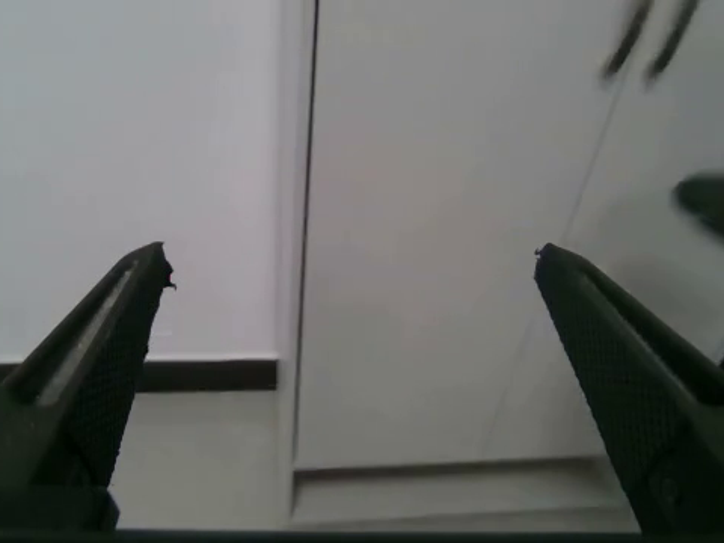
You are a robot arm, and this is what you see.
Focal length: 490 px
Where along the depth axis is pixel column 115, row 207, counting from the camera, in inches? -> About 25.1in.
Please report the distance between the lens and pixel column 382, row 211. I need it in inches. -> About 16.8in.
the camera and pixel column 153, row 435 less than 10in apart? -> Nope.
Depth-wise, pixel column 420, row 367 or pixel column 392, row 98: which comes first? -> Pixel column 392, row 98.
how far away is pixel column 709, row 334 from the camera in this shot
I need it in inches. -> About 23.7in.
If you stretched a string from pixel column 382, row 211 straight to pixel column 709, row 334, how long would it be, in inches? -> About 17.4in.
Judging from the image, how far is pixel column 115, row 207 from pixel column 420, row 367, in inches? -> About 18.0in.
